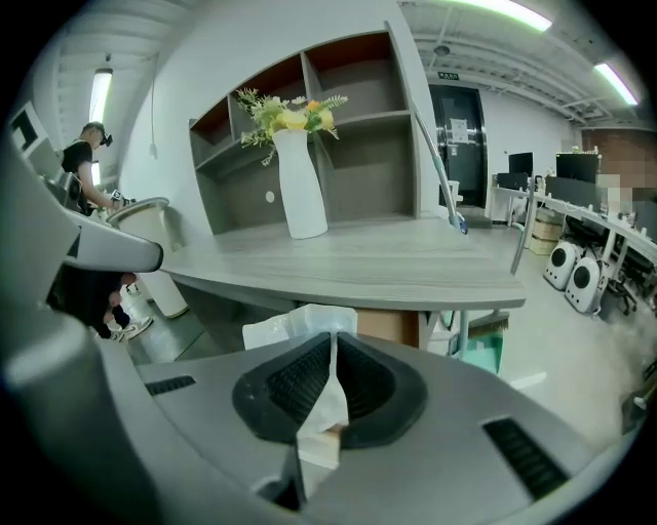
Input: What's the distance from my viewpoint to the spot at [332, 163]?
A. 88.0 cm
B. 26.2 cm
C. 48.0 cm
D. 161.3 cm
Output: C.
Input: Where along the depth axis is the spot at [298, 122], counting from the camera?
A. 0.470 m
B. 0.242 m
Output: B.
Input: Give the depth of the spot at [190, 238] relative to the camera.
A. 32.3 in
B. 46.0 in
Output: A.
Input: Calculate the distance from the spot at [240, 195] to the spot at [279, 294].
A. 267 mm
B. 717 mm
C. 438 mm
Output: B.
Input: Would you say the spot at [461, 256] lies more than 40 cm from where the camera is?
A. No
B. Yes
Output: A.
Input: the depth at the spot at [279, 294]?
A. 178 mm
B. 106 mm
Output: A.
